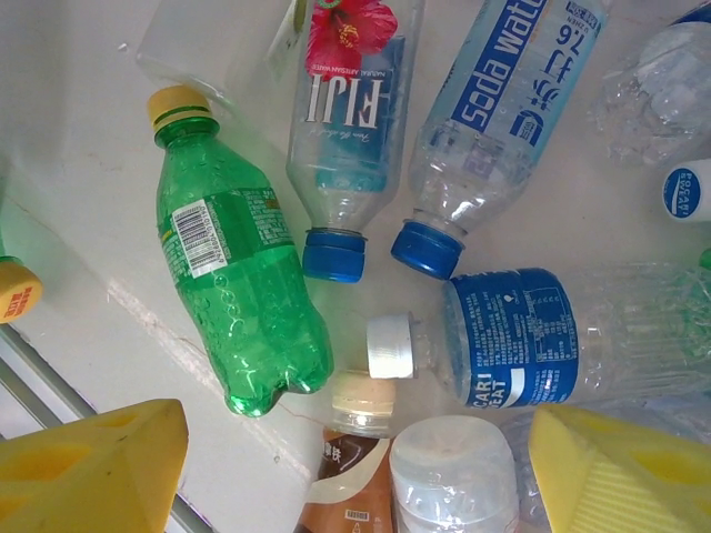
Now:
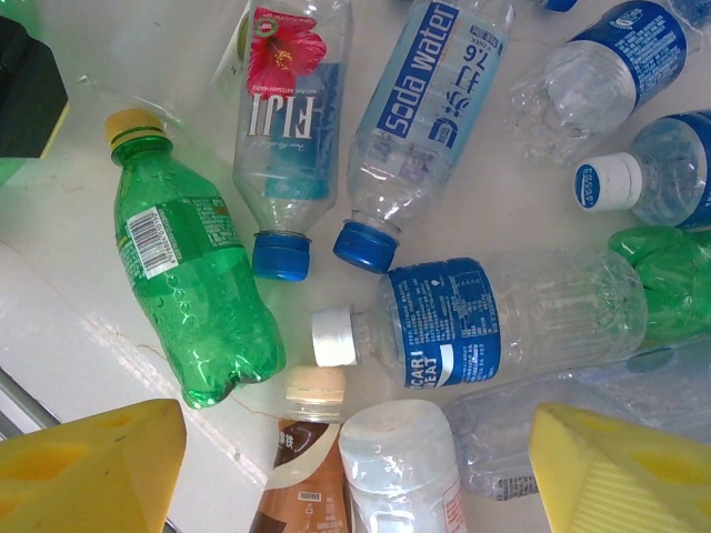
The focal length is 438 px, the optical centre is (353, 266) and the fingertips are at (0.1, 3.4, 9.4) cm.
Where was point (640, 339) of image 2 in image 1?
out of view
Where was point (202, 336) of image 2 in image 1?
[251, 343]
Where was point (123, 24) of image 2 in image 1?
out of view
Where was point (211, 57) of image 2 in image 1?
[266, 29]
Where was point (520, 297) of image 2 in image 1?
[603, 319]
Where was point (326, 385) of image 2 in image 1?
[376, 397]
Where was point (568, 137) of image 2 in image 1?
[665, 136]
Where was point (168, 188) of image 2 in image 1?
[217, 178]
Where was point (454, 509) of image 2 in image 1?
out of view
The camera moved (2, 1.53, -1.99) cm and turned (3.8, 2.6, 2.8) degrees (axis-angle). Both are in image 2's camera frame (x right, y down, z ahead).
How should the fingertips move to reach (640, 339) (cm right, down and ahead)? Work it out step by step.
Match in image 1: out of view, so can't triangulate
Depth ≈ 21.2 cm
Right of the camera ≈ 14.1 cm
Down from the camera ≈ 3.6 cm
Offset = (right, down, depth) − fingertips = (14.1, 3.6, 21.2) − (0.1, 3.4, 9.4) = (14.0, 0.2, 11.8) cm
Between the fingers? no
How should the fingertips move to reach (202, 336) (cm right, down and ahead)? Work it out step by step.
Match in image 1: (251, 343)
Lens distortion: small
Without the rotation = (251, 343) rotated by (-3.8, -2.6, -2.8) degrees = (233, 380)
Parallax in y = 380 − 336 = 44 px
Pixels from centre = 380 − 266 = 114 px
Depth = (focal length × move down − pixels from centre × move ahead) / parallax = (438 × 1.53 − 114 × (-1.99)) / 44 = (670.14 − (-226.86)) / 44 = 897 / 44 = 20.4 cm
Right of the camera = (x − centre x) × depth / focal length = (202 − 353) × 20.4 / 438 = -7.0 cm
Down from the camera = (y − centre y) × depth / focal length = (336 − 266) × 20.4 / 438 = 3.3 cm
Offset = (right, down, depth) − fingertips = (-7.0, 3.3, 20.4) − (0.1, 3.4, 9.4) = (-7.1, -0.1, 11.0) cm
Between the fingers? no
